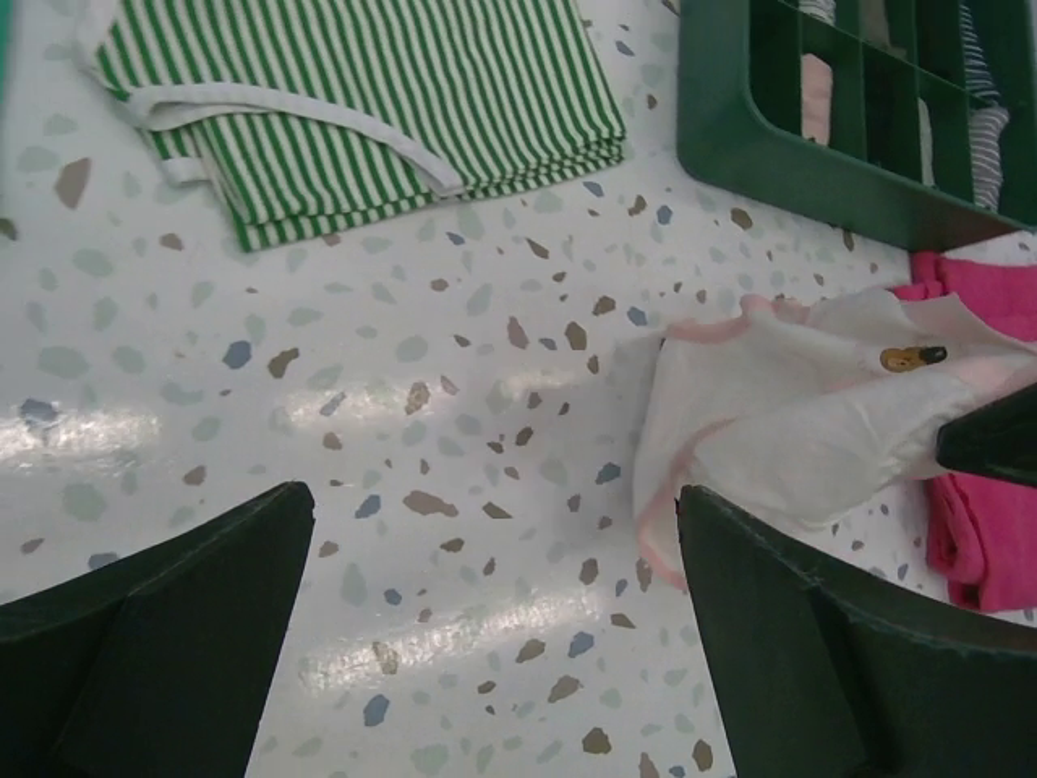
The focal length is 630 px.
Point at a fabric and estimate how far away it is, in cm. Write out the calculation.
Pixel: (329, 114)
Edges: (133, 124), (621, 124)
Size in pixels = 621 − 133 = 488 px
True size ≈ 28.0 cm
Distance from the camera = focal length × true size ÷ size in pixels = 630 × 28.0 ÷ 488 = 36.1 cm
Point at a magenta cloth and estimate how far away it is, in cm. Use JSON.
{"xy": [981, 543], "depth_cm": 47.1}
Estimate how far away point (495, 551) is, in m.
0.36
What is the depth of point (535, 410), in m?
0.38
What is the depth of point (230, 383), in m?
0.32
